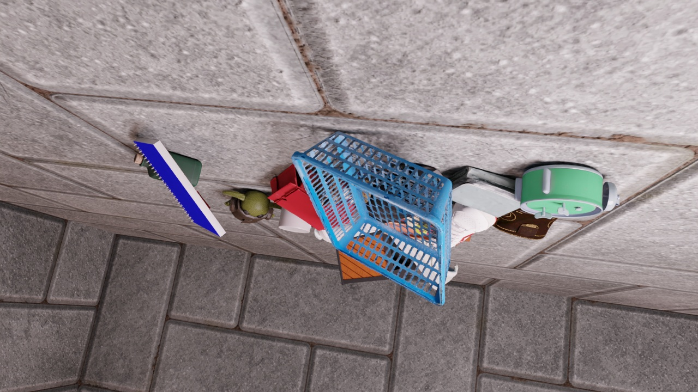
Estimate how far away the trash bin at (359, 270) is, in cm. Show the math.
Edges: (362, 235), (362, 281)
Real size parallel to the image plane ~ 13.3 cm
Apparent size = 281 - 235 = 46 px
Focal length ~ 500 px
Distance from the camera = focal length * real size / apparent size = 500 * 13.3 / 46 = 144.6 cm
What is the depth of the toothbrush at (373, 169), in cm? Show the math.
Edges: (330, 167), (405, 167)
Real size parallel to the image plane ~ 14.3 cm
Apparent size = 405 - 330 = 75 px
Distance from the camera = focal length * real size / apparent size = 500 * 14.3 / 75 = 95.3 cm
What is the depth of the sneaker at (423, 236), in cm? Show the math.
Edges: (400, 220), (451, 280)
Real size parallel to the image plane ~ 21.3 cm
Apparent size = sqrt((451 - 400)**2 + (280 - 220)**2) = 79 px
Distance from the camera = focal length * real size / apparent size = 500 * 21.3 / 79 = 134.8 cm
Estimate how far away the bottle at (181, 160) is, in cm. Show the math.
Edges: (133, 159), (200, 172)
Real size parallel to the image plane ~ 14.6 cm
Apparent size = sqrt((200 - 133)**2 + (172 - 159)**2) = 68 px
Distance from the camera = focal length * real size / apparent size = 500 * 14.6 / 68 = 107.4 cm
